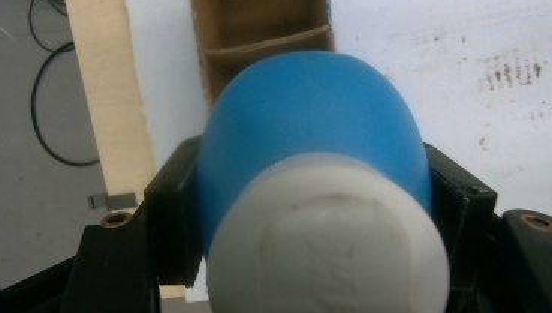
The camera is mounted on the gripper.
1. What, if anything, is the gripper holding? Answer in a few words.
A blue bottle with a white cap
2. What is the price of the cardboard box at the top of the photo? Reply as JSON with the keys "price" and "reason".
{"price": null, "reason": "The photo can't show what the box costs."}
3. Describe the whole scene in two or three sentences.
A rounded blue container with a white top fills the lower middle of the view, between two black gripper fingers. Behind it are an open brown cardboard box and a white surface with brownish marks. At the left, past a light wooden edge, a black cable lies on a grey floor.
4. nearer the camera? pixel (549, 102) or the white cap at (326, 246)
the white cap at (326, 246)
